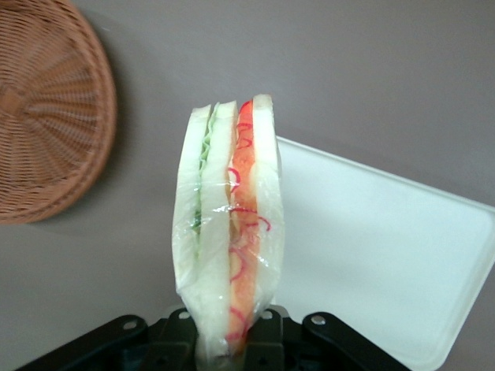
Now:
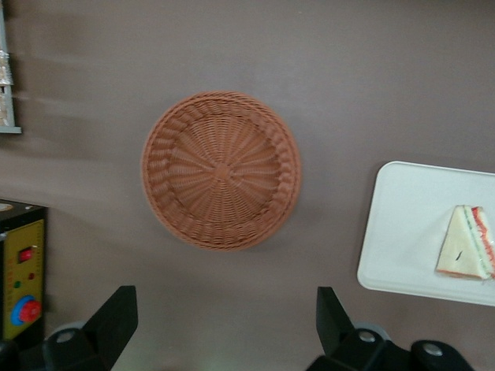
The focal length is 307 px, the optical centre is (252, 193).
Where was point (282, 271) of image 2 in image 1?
[98, 269]
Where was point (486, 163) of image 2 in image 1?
[398, 164]
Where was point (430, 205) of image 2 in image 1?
[315, 211]
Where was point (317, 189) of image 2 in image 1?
[158, 158]
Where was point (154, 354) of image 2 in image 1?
out of view
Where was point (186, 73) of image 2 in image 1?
out of view
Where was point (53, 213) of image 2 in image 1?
out of view
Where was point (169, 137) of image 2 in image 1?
out of view
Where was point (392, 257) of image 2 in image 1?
hidden
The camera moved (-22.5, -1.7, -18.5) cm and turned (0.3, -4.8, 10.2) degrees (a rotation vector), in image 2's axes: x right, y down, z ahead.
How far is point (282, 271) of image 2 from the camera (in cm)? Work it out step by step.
In image 1: (98, 269)
Lens distortion: small
Corrected for the turn = (98, 269) rotated by (-0.3, 4.8, -10.2) degrees = (144, 291)
Shift in x = 144 − 282 = -138 px
Pixels from centre = 144 − 252 = -108 px
Depth = (focal length × move right − pixels from centre × move ahead) ÷ shift = (307 × (-22.5) − (-108) × (-18.5)) ÷ (-138) = (-6907.5 − 1998) ÷ (-138) = -8905.5 ÷ (-138) = 64.5 cm
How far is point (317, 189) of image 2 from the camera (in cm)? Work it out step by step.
In image 1: (158, 158)
Lens distortion: small
Corrected for the turn = (158, 158) rotated by (-0.3, 4.8, -10.2) degrees = (181, 175)
Shift in x = 181 − 317 = -136 px
Pixels from centre = 181 − 252 = -71 px
Depth = (focal length × move right − pixels from centre × move ahead) ÷ shift = (307 × (-22.5) − (-71) × (-18.5)) ÷ (-136) = (-6907.5 − 1313.5) ÷ (-136) = -8221 ÷ (-136) = 60.4 cm
